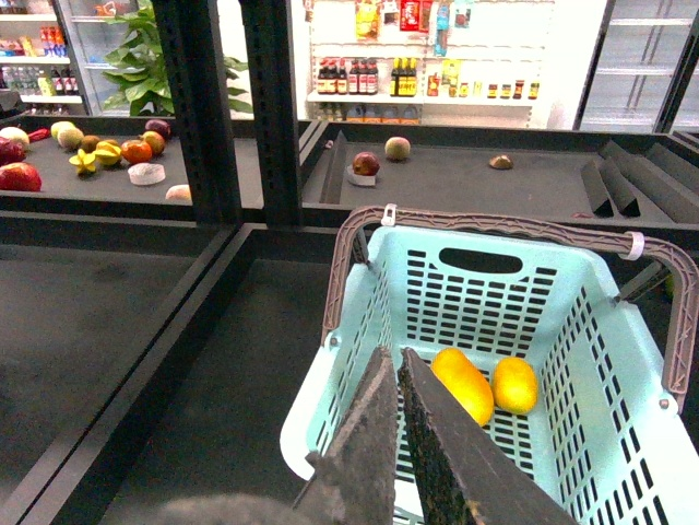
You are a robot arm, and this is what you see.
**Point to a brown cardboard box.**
not found

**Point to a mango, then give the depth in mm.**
462,385, 531 mm

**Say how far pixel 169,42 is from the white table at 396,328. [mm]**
no white table visible

